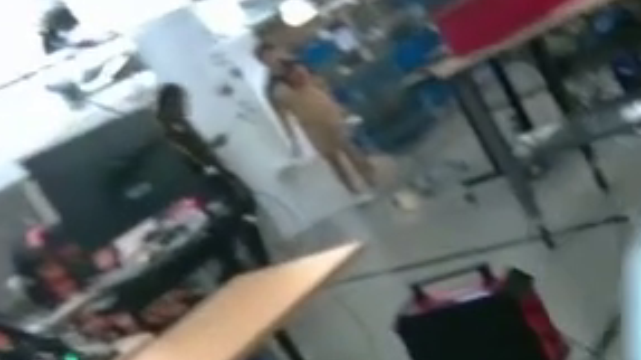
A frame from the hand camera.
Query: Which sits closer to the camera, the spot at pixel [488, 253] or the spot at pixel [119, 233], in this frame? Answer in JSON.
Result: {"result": "spot at pixel [119, 233]"}
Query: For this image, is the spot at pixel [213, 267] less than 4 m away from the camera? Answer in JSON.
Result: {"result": true}
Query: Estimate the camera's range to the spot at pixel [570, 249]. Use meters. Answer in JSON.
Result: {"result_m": 3.17}
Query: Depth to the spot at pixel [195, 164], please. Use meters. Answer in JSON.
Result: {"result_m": 3.02}
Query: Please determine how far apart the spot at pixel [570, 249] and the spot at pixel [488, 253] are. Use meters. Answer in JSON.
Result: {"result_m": 0.57}
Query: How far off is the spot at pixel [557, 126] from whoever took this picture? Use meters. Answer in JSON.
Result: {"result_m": 3.73}
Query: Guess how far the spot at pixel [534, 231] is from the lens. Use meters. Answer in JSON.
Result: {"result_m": 3.57}
